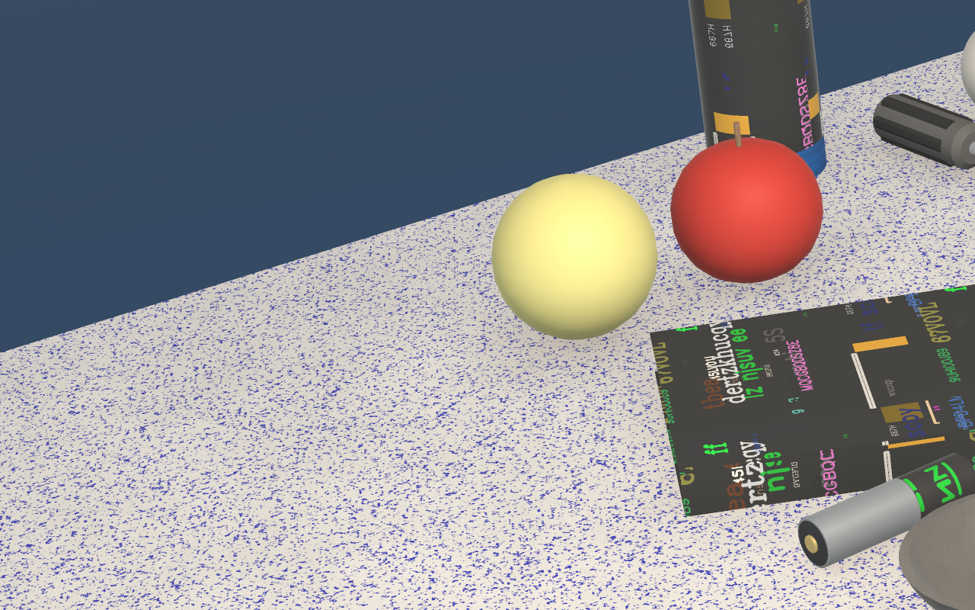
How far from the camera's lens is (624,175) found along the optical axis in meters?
1.375

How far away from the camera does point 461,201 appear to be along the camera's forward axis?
381.3 cm

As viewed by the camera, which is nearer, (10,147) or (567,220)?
(567,220)

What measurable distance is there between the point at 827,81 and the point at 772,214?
2824mm

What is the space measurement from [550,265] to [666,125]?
9.122 feet

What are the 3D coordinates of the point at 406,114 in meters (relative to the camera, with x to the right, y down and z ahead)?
(-0.111, -0.259, 4.124)

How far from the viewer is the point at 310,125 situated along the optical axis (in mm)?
4140

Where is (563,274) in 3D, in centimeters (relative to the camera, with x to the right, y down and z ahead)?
(3.0, -1.2, 118.4)

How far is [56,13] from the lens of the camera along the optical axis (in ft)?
15.624

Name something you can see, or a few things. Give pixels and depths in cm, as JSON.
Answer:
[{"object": "battery", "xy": [883, 510], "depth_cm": 103.0}]

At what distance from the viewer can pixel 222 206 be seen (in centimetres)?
391.6

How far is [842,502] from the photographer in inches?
40.68

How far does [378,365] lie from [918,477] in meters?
0.271

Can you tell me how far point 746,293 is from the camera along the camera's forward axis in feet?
4.072

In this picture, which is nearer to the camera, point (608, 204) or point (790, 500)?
point (790, 500)

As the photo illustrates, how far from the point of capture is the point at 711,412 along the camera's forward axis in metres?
1.109

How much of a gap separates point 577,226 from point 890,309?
12.6 cm

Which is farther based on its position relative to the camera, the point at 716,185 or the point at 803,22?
the point at 803,22
